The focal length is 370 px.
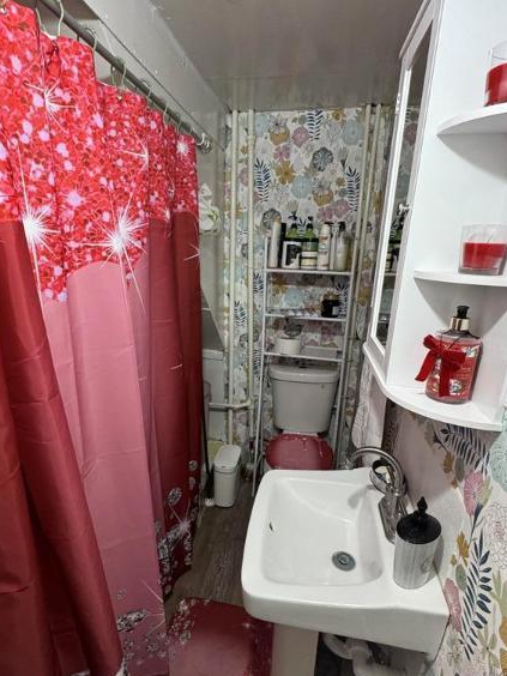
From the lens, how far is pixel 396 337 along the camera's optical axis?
881 mm

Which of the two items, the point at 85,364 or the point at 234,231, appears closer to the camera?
the point at 85,364

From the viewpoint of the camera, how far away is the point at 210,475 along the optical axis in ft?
7.63

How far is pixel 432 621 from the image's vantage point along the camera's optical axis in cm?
79

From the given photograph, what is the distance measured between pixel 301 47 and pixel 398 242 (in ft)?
3.27

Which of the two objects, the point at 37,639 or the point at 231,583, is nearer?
the point at 37,639

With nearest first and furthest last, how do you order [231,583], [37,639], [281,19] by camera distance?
[37,639], [281,19], [231,583]

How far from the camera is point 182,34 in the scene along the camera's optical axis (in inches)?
55.5

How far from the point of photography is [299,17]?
1.29 metres

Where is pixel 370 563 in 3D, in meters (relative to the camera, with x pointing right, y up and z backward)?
(0.33, -0.65, -1.03)

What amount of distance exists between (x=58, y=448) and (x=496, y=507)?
83 centimetres

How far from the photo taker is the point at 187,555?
1763 mm

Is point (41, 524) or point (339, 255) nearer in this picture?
point (41, 524)

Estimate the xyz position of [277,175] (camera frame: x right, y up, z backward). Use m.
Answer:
(0.13, 0.92, -2.24)

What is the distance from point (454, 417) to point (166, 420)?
3.54 ft

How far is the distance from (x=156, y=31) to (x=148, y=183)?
1.72 feet

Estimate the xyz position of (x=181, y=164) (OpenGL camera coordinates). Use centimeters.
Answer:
(-29, 67, -152)

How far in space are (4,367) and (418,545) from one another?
0.93 metres

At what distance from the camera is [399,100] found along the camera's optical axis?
1111 mm

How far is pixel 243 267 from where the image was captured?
2344 mm

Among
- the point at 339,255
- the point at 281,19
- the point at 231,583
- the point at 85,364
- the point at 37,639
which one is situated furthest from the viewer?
the point at 339,255

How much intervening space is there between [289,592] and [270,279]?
1.76 m

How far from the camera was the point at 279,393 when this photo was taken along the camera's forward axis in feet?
7.31
